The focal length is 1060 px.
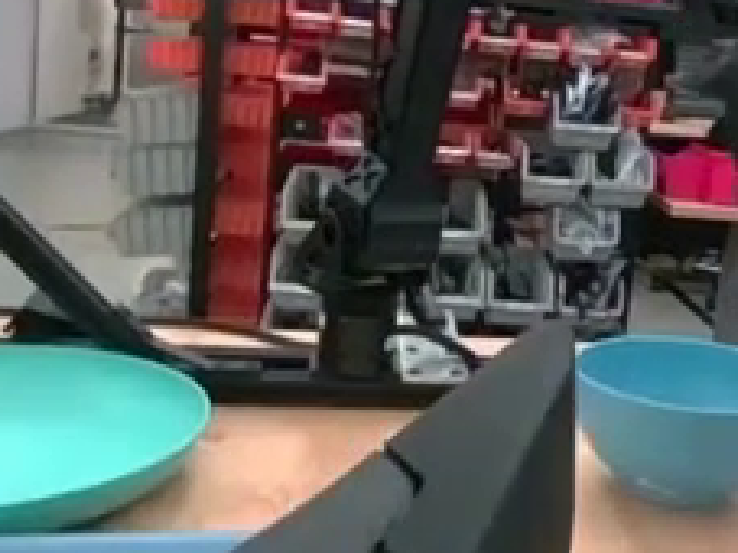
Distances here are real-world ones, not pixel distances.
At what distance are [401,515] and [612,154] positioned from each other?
223.9cm

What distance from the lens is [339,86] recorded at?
2456 millimetres

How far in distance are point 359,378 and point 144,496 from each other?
19.6 cm

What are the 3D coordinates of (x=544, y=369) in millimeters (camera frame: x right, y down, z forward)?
(15, 8, 89)

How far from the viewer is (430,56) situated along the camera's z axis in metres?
0.695

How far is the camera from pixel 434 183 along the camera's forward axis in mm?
743

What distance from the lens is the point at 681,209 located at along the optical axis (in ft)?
7.353

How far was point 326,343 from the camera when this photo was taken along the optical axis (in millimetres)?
787

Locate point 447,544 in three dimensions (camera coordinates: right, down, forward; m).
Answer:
(0.005, 0.015, 0.062)

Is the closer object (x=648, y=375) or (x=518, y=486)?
(x=518, y=486)

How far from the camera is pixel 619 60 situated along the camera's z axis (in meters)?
2.177

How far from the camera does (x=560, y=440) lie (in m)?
0.087

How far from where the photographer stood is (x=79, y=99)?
5.485 metres

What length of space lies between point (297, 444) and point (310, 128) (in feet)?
6.087

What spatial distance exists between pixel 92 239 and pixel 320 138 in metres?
1.376

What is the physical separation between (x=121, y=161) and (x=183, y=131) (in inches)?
7.26

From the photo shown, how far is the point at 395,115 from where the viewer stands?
0.714 m

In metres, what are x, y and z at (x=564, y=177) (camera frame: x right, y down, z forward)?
(0.423, -0.214, 2.244)

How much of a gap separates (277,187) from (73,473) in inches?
76.16
